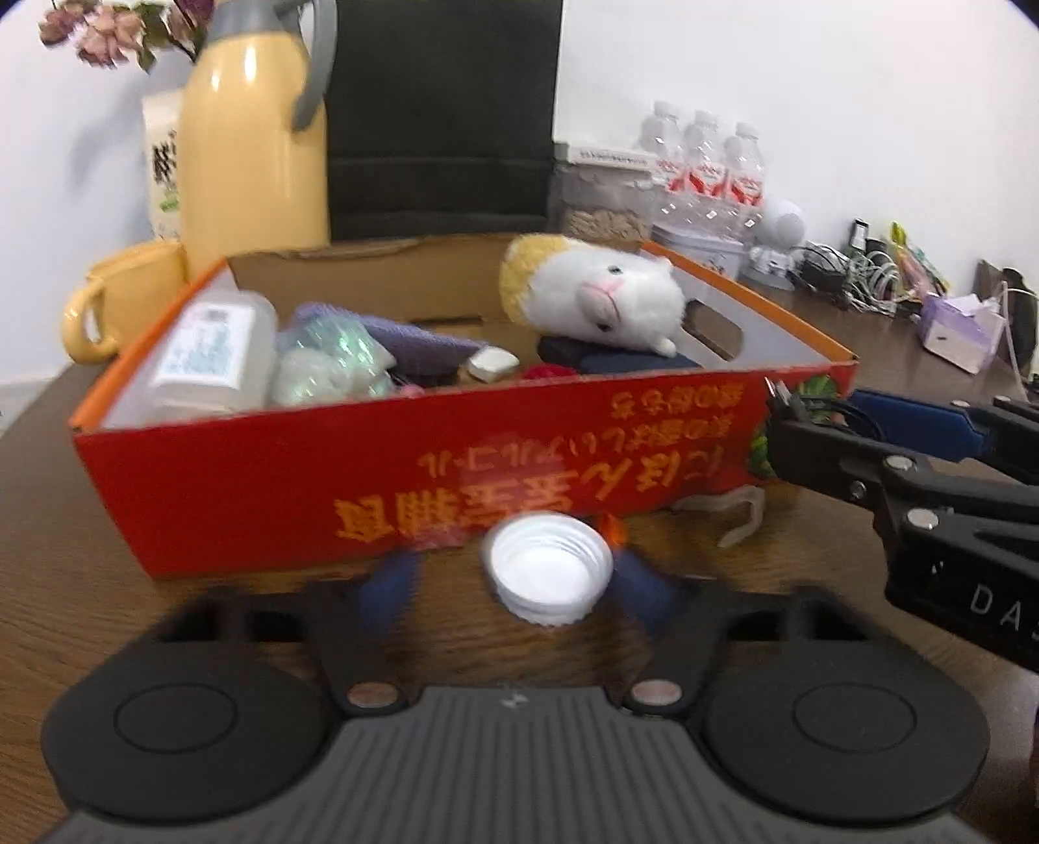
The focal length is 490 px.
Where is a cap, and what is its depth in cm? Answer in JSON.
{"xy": [550, 567], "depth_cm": 15.9}
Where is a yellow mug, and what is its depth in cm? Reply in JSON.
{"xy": [128, 291], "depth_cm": 28.1}
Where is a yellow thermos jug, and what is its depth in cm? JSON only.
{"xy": [250, 133], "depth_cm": 27.5}
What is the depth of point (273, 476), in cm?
13.4
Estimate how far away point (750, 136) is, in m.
0.513
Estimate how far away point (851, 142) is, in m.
0.543
